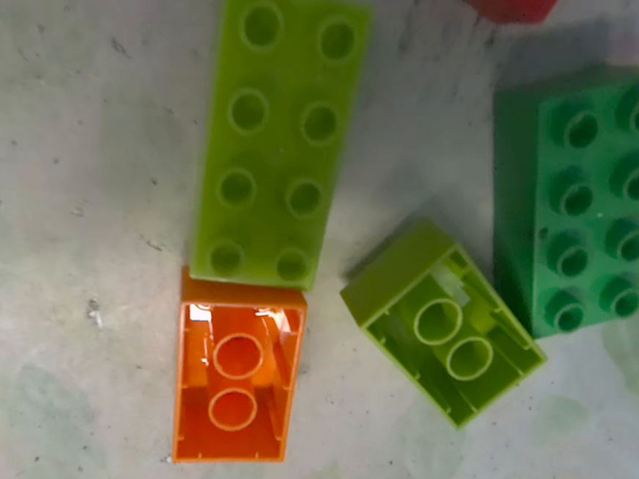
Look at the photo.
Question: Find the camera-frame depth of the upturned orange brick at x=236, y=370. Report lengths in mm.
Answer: 129

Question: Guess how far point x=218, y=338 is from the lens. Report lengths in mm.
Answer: 124

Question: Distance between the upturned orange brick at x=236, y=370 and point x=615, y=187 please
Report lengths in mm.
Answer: 105

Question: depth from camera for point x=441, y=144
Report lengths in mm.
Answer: 147

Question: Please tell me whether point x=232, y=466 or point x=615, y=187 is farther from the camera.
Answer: point x=232, y=466

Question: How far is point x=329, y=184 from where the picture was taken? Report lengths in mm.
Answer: 120

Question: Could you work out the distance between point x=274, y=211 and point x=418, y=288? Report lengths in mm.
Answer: 45

